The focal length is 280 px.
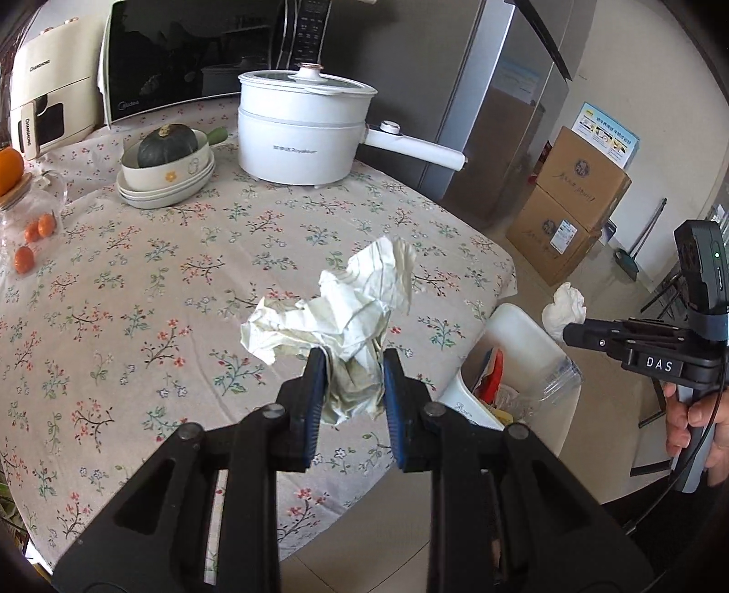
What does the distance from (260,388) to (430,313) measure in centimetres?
20.3

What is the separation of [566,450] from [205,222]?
99.3 centimetres

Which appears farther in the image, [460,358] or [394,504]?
[394,504]

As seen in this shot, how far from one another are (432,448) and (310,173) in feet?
1.40

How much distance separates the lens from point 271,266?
0.32 m

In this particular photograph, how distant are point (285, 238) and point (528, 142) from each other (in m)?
0.97

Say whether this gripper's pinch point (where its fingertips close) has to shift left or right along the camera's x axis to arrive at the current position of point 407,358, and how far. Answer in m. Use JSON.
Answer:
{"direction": "right", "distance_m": 0.055}

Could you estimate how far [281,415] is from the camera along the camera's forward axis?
0.07 metres

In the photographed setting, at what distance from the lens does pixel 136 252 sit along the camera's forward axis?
0.28 meters

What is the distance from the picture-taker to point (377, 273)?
0.14 metres

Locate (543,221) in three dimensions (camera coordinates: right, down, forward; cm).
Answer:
(80.0, -27.5, 95.6)

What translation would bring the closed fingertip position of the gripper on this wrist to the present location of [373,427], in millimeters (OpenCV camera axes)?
(18, 83, 84)

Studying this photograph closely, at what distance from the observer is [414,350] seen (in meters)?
0.28

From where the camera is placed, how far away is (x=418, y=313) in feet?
1.03

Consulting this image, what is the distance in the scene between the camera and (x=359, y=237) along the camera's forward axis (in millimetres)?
385

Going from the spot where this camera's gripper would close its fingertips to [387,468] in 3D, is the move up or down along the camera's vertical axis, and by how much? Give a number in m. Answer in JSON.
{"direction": "down", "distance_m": 0.132}

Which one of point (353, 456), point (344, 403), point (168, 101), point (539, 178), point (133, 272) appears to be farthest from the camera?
point (539, 178)

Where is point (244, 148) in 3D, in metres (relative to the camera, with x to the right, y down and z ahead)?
(-0.177, -0.228, 0.397)

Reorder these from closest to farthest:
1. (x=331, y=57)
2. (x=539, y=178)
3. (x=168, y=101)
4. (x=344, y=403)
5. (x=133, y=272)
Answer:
1. (x=344, y=403)
2. (x=133, y=272)
3. (x=168, y=101)
4. (x=331, y=57)
5. (x=539, y=178)

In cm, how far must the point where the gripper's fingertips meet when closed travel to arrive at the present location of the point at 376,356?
1.2

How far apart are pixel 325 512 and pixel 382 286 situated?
0.633ft

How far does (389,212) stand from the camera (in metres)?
0.45

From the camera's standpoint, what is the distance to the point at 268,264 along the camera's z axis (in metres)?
0.32

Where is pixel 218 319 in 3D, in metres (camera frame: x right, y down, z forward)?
(-0.133, 0.033, 0.254)

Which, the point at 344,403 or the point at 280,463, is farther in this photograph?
the point at 344,403

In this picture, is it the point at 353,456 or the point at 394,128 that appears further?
the point at 394,128

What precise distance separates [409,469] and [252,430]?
0.148ft
